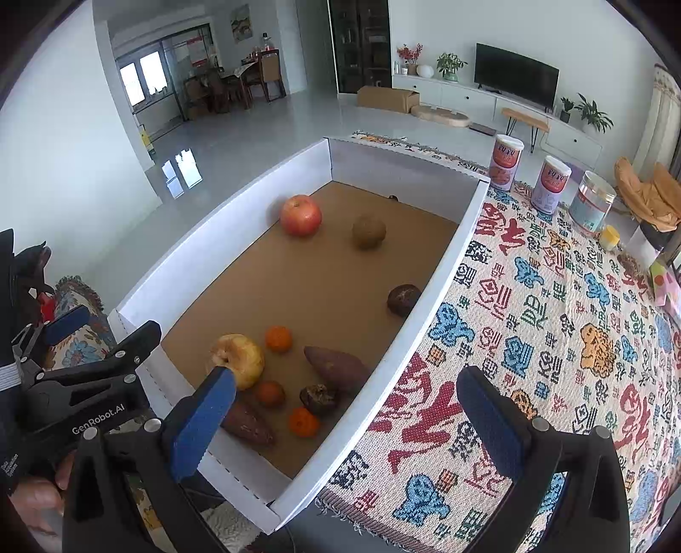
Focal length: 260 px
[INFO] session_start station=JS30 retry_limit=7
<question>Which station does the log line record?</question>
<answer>The log line records station JS30.</answer>
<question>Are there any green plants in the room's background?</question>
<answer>Yes, there are green plants near the white cabinet.</answer>
<question>Estimate the true distance between the spot at (369,231) and the red apple at (300,215). Measure in mm. Roughly is fine. Number only.</question>
<answer>106</answer>
<question>I need to know which of the red apple at (300,215) and the yellow apple at (236,360) is farther from the camera.</question>
<answer>red apple</answer>
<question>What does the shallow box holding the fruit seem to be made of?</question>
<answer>Cardboard</answer>
<question>I wonder if the spot at (369,231) is further away from the camera than the dark wrinkled fruit at (318,399). Yes or no?</question>
<answer>yes</answer>
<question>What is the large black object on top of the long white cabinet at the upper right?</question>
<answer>A television</answer>
